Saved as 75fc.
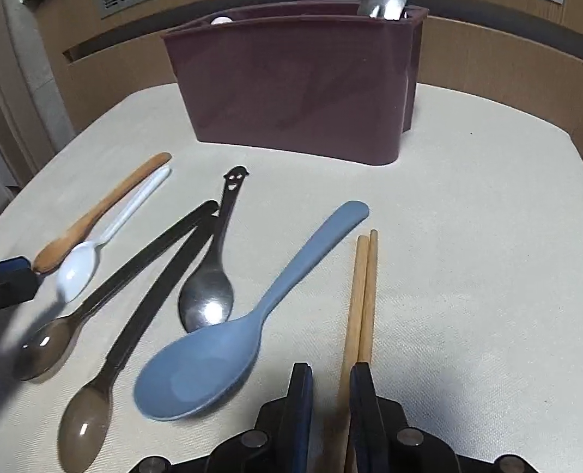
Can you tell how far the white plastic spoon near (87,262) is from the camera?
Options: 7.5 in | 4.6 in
7.5 in
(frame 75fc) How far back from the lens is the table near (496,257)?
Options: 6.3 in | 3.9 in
6.3 in
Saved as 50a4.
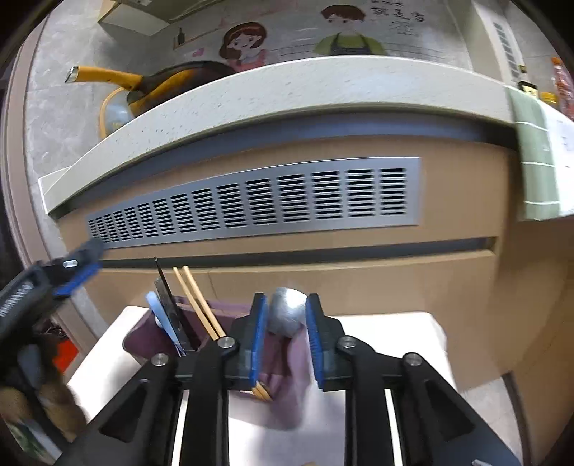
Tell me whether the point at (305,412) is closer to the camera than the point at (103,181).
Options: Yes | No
Yes
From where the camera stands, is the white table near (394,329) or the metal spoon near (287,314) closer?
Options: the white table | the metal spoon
the metal spoon
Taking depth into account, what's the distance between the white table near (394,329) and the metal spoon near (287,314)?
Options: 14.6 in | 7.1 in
7.1 in
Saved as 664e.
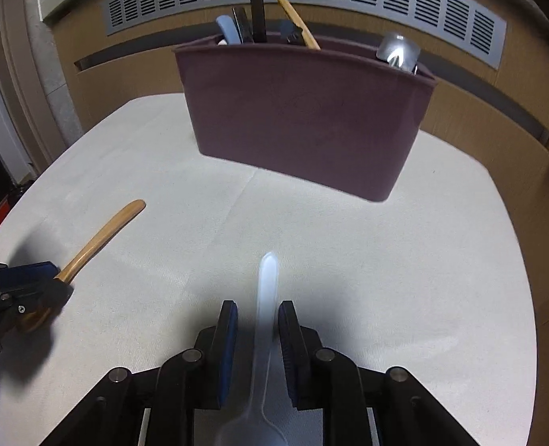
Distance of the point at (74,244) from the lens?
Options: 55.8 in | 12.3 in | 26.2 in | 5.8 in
5.8 in
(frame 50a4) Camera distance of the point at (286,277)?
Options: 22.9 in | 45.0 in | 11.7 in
11.7 in
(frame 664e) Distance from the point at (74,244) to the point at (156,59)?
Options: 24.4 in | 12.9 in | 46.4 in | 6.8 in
12.9 in
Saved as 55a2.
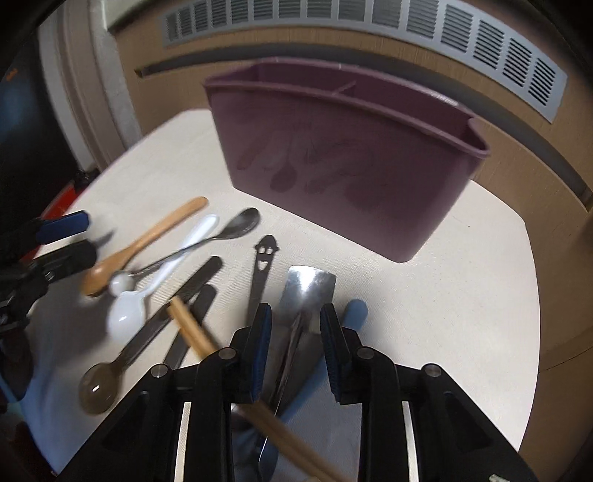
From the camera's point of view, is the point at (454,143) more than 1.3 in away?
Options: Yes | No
Yes
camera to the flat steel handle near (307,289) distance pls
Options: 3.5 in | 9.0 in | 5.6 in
5.6 in
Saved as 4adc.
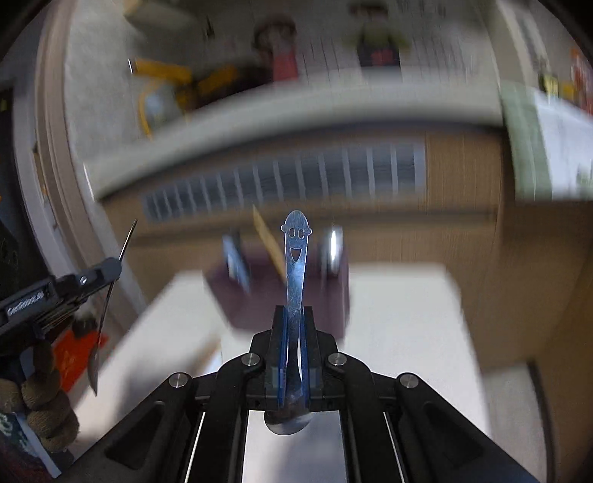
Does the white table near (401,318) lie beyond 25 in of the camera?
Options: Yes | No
No
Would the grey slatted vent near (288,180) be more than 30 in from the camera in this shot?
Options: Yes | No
No
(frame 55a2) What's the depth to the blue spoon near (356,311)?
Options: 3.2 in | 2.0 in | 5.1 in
5.1 in
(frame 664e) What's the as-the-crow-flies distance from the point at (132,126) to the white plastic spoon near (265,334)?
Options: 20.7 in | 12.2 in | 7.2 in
12.2 in
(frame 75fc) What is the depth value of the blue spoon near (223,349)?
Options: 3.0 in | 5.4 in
5.4 in
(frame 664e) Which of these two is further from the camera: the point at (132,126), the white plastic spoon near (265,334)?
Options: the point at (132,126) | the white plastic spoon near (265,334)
the point at (132,126)
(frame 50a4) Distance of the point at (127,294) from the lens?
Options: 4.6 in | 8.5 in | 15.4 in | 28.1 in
15.4 in
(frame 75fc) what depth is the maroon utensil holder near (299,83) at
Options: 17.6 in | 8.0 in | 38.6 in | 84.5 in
8.0 in
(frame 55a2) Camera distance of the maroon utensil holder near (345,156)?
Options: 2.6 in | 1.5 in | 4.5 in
4.5 in
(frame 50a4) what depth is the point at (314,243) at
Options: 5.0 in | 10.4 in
10.4 in
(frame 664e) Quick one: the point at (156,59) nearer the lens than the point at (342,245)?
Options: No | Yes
No
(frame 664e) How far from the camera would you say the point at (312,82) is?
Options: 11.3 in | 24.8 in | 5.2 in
5.2 in
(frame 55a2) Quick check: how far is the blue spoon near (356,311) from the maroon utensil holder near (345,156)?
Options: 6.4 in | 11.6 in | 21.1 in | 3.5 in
3.5 in
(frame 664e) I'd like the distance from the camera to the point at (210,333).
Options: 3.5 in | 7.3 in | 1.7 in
3.5 in
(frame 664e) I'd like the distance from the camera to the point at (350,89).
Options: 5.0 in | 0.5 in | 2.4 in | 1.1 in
5.0 in
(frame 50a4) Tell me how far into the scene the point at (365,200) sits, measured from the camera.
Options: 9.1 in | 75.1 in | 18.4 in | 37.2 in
9.1 in
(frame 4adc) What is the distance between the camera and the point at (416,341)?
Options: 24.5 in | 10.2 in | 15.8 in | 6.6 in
10.2 in
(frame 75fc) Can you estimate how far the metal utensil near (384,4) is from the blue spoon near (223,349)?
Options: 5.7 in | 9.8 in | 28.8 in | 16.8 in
9.8 in
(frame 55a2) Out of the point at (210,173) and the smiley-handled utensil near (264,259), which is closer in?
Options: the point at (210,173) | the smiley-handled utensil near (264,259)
the smiley-handled utensil near (264,259)
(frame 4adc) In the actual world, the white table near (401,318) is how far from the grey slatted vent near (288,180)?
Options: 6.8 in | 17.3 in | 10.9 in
10.9 in
